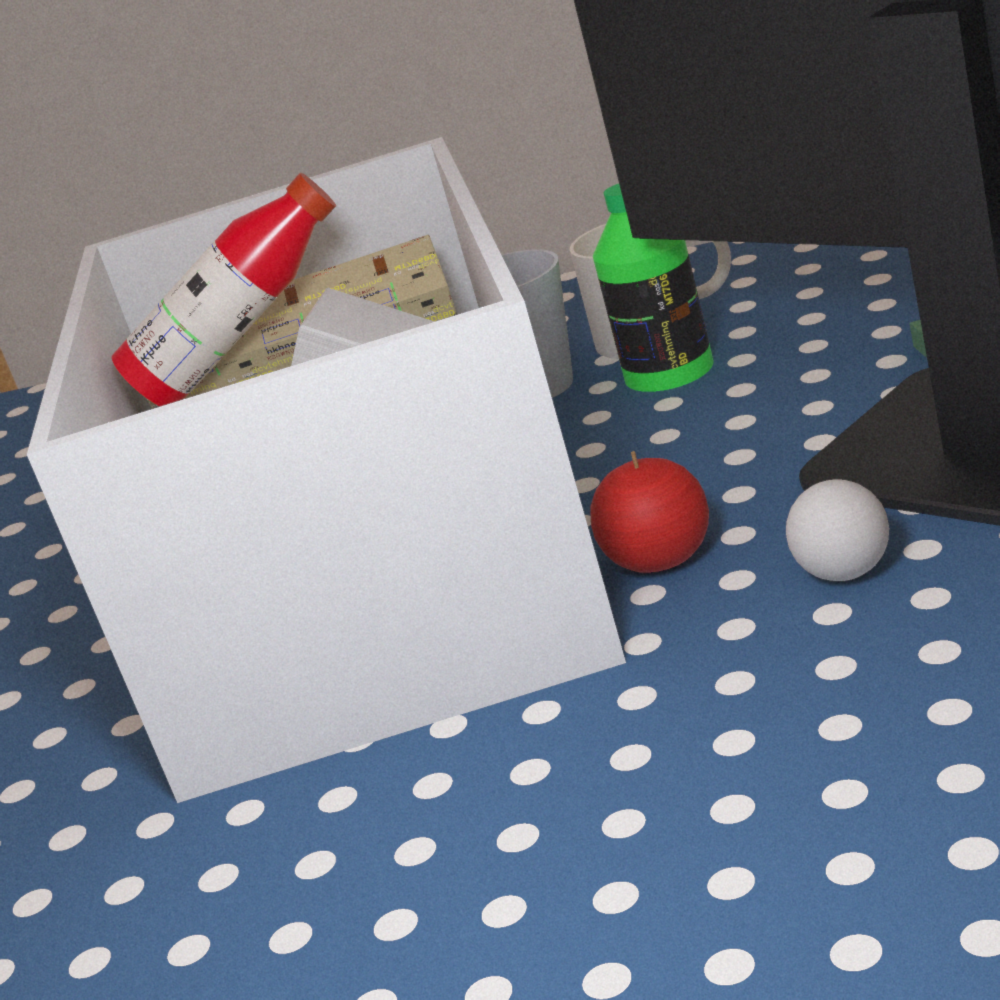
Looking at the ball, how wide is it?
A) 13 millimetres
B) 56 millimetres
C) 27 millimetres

B)

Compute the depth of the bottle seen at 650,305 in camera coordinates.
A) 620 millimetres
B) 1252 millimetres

B)

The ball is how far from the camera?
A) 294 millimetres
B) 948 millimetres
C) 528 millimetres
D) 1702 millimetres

B)

